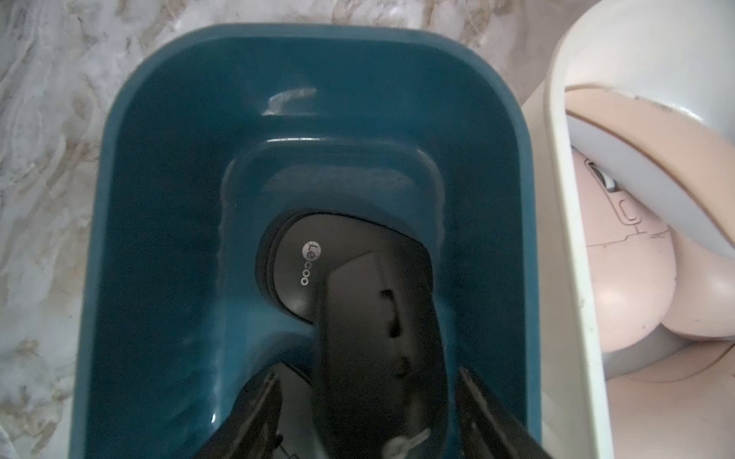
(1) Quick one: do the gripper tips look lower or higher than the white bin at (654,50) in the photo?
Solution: lower
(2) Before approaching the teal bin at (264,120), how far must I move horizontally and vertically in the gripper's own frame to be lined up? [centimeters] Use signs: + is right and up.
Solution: [-5.4, 7.9]
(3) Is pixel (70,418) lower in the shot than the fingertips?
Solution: yes
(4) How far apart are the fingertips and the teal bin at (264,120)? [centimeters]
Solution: 13.2
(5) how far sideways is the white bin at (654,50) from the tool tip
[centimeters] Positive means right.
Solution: 13.6
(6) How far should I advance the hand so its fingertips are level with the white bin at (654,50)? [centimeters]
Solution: 8.2
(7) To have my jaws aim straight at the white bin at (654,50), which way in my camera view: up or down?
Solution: up
